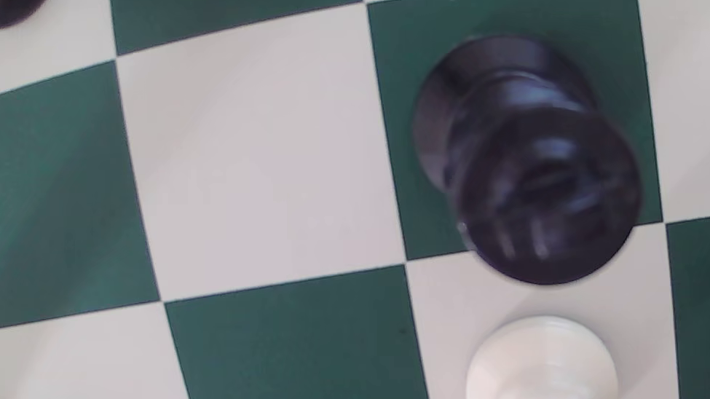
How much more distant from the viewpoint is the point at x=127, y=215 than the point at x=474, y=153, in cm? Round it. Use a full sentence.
The camera's distance to the point at x=127, y=215 is greater than its distance to the point at x=474, y=153 by 5 cm.

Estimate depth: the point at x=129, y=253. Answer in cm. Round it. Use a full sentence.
Judging by eye, the point at x=129, y=253 is 13 cm from the camera.

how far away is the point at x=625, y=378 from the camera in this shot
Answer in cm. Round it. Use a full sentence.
Seen from the camera, the point at x=625, y=378 lies at a depth of 13 cm.

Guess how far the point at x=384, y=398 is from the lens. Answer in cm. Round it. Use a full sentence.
Judging by eye, the point at x=384, y=398 is 13 cm from the camera.

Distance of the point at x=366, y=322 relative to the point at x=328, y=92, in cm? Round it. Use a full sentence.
The segment joining the point at x=328, y=92 and the point at x=366, y=322 has a length of 3 cm.

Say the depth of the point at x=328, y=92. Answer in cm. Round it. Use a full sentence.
In this image, the depth of the point at x=328, y=92 is roughly 12 cm.

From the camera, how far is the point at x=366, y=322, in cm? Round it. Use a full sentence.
In camera coordinates, the point at x=366, y=322 has a depth of 13 cm.

